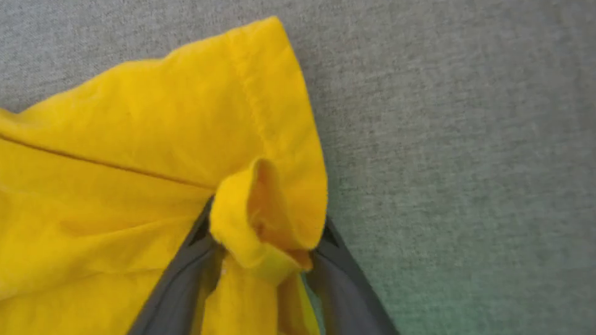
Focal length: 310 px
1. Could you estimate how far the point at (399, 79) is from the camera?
Approximately 99 mm.
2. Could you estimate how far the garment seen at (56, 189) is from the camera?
Approximately 98 mm.
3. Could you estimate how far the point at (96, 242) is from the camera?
Approximately 95 mm.
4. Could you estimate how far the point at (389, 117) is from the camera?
Approximately 98 mm.
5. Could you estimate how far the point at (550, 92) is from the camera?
Approximately 96 mm.
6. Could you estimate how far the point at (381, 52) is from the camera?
Approximately 101 mm.
